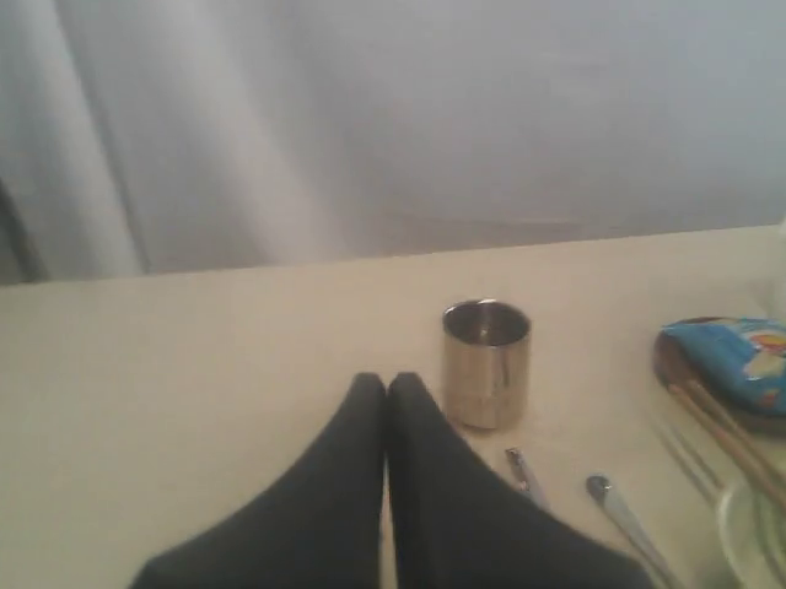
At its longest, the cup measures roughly 0.10 metres.
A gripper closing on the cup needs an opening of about 0.06 metres.
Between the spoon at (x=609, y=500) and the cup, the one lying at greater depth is the cup.
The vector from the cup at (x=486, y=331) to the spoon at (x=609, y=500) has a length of 0.14 metres.
